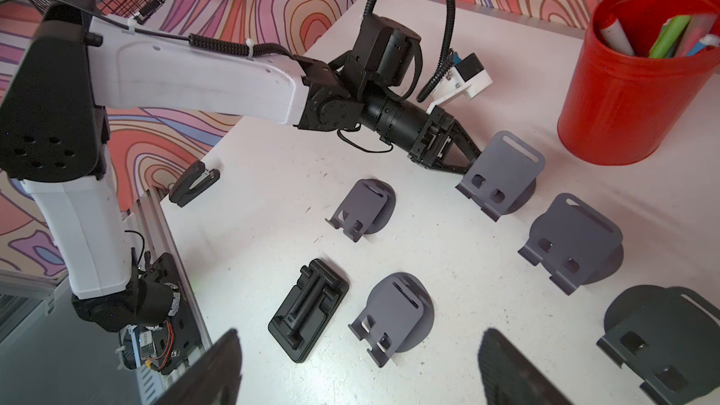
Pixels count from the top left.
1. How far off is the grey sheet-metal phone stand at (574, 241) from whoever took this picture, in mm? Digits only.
283
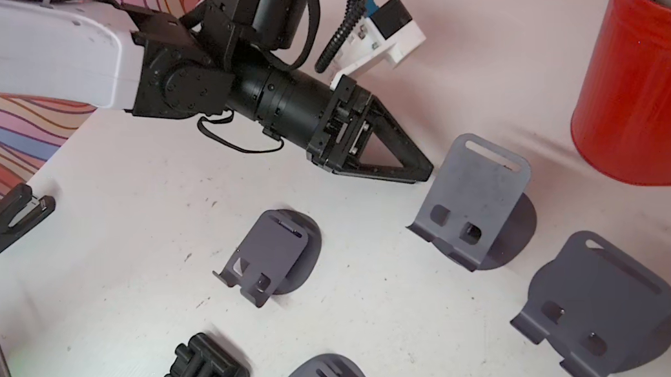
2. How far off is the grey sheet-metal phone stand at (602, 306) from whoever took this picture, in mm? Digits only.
268
